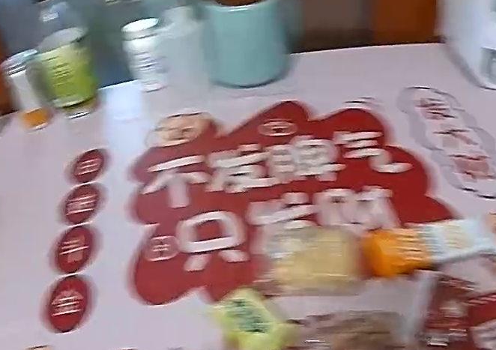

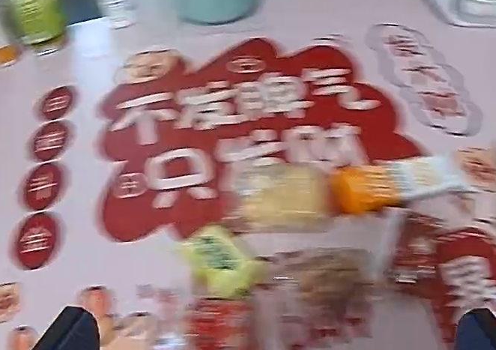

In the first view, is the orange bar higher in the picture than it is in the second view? no
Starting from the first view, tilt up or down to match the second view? down
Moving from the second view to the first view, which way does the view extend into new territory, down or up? up
